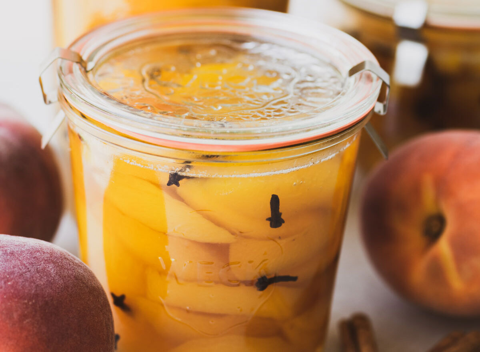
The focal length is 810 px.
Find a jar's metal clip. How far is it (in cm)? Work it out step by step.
Pixel: (55, 93)
Edge pixels: (44, 147), (62, 47)
Span in pixels = √((62 − 44)² + (147 − 47)²) = 102 px
Real span ≈ 3.5 cm
Distance = focal length × real span / span in pixels = 810 × 3.5 / 102 = 27.8 cm
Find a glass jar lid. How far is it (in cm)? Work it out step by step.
Pixel: (221, 80)
Edge pixels: (58, 75), (380, 83)
Span in pixels = √((380 − 58)² + (83 − 75)²) = 322 px
Real span ≈ 11.4 cm
Distance = focal length × real span / span in pixels = 810 × 11.4 / 322 = 28.7 cm
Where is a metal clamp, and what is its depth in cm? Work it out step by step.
Pixel: (378, 104)
Edge pixels: (370, 61), (385, 158)
Span in pixels = √((385 − 370)² + (158 − 61)²) = 98 px
Real span ≈ 3.4 cm
Distance = focal length × real span / span in pixels = 810 × 3.4 / 98 = 28.1 cm
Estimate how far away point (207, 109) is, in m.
0.266
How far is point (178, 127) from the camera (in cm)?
24.2
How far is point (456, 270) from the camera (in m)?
0.313
